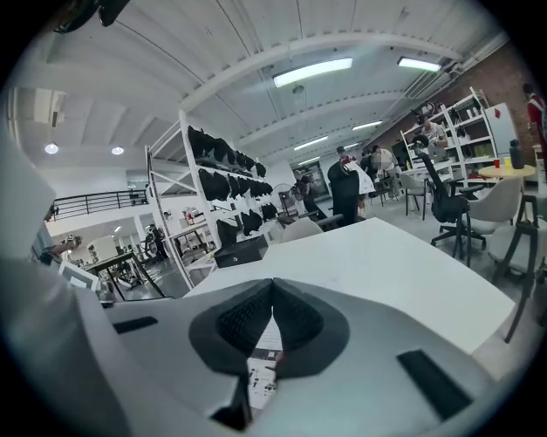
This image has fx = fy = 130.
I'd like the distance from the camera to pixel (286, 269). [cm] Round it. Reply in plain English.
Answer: The z-distance from the camera to pixel (286, 269) is 40 cm.
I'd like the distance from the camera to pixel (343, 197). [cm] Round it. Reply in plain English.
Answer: The z-distance from the camera to pixel (343, 197) is 105 cm.
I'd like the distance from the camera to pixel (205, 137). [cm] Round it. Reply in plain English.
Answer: The z-distance from the camera to pixel (205, 137) is 90 cm.
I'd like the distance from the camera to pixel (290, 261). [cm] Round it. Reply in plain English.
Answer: The z-distance from the camera to pixel (290, 261) is 45 cm.
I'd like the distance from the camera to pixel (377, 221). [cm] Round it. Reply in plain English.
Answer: The z-distance from the camera to pixel (377, 221) is 47 cm.
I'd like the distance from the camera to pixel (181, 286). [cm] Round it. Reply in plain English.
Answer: The z-distance from the camera to pixel (181, 286) is 168 cm.
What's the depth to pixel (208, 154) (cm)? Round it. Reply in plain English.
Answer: Measured from the camera, pixel (208, 154) is 107 cm away.
